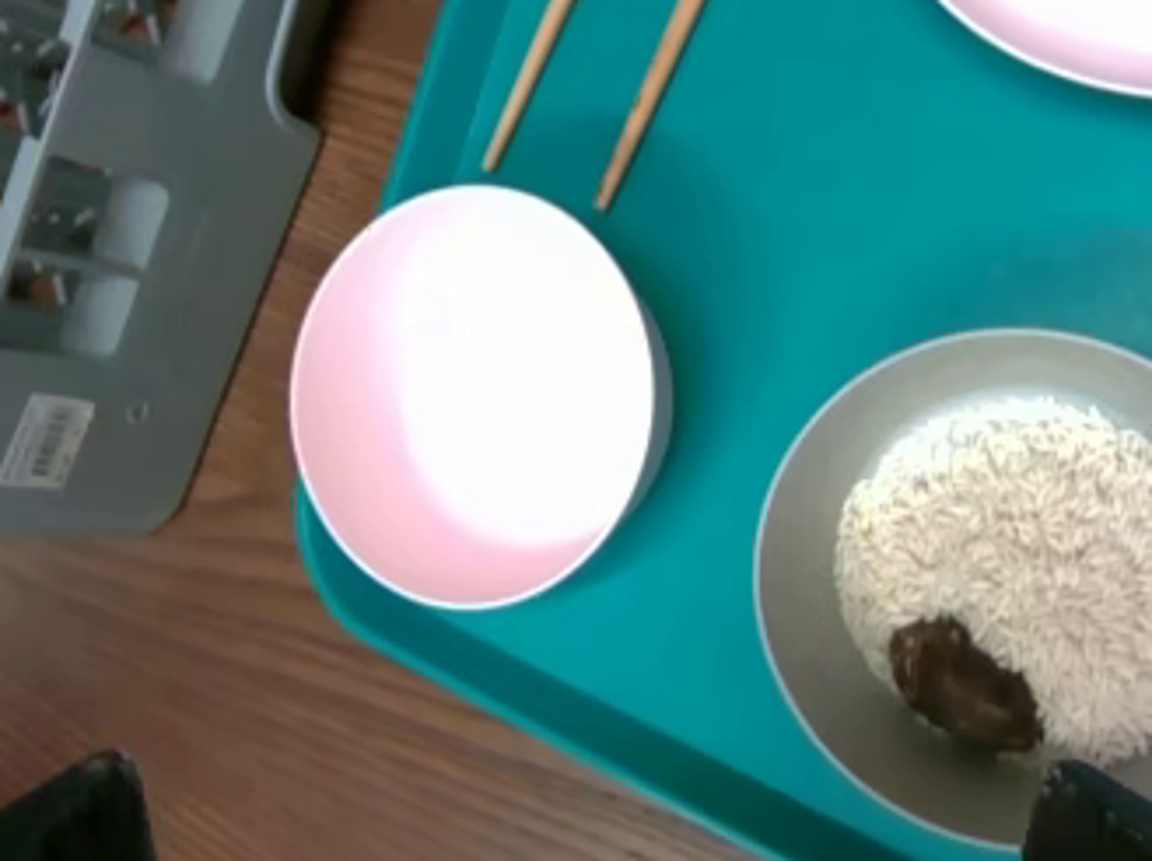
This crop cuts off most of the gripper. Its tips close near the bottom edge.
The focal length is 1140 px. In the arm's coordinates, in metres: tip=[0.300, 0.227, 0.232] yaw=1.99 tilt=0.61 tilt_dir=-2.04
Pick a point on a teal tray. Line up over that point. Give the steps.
Teal tray: pixel (891, 194)
Spot straight below the gripper: (926, 569)
Gap right in the picture ≈ -0.011 m
Gap up in the picture ≈ 0.102 m
Picture right, in the arm's axes = (cos(yaw), sin(yaw)) = (cos(1.99), sin(1.99)) = (-0.407, 0.913)
Picture up, in the arm's axes = (-sin(yaw), cos(yaw)) = (-0.913, -0.407)
Move = gap right × picture right + gap up × picture up = -0.011 × (-0.407, 0.913) + 0.102 × (-0.913, -0.407) = (-0.089, -0.052) m
Goal = tip + move = (0.300, 0.227) + (-0.089, -0.052) = (0.211, 0.175) m
Length of the move = √((-0.089)² + (-0.052)²) = 0.103 m
Lined up to begin with (within 0.02 m)? 0.103 ≥ 0.02, so no
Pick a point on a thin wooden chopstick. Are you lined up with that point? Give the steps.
Thin wooden chopstick: pixel (516, 106)
Spot straight below the gripper: (926, 569)
Gap right in the picture ≈ -0.130 m
Gap up in the picture ≈ 0.141 m
Picture right, in the arm's axes = (cos(yaw), sin(yaw)) = (cos(1.99), sin(1.99)) = (-0.407, 0.913)
Picture up, in the arm's axes = (-sin(yaw), cos(yaw)) = (-0.913, -0.407)
Move = gap right × picture right + gap up × picture up = -0.130 × (-0.407, 0.913) + 0.141 × (-0.913, -0.407) = (-0.076, -0.176) m
Goal = tip + move = (0.300, 0.227) + (-0.076, -0.176) = (0.224, 0.051) m
Length of the move = √((-0.076)² + (-0.176)²) = 0.192 m
Lined up (within 0.02 m)? 0.192 ≥ 0.02, so no
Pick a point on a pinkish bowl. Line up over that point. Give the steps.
Pinkish bowl: pixel (477, 386)
Spot straight below the gripper: (926, 569)
Gap right in the picture ≈ -0.139 m
Gap up in the picture ≈ 0.050 m
Picture right, in the arm's axes = (cos(yaw), sin(yaw)) = (cos(1.99), sin(1.99)) = (-0.407, 0.913)
Picture up, in the arm's axes = (-sin(yaw), cos(yaw)) = (-0.913, -0.407)
Move = gap right × picture right + gap up × picture up = -0.139 × (-0.407, 0.913) + 0.050 × (-0.913, -0.407) = (0.011, -0.147) m
Goal = tip + move = (0.300, 0.227) + (0.011, -0.147) = (0.311, 0.080) m
Length of the move = √(0.011² + (-0.147)²) = 0.147 m
Lined up to begin with (within 0.02 m)? 0.147 ≥ 0.02, so no
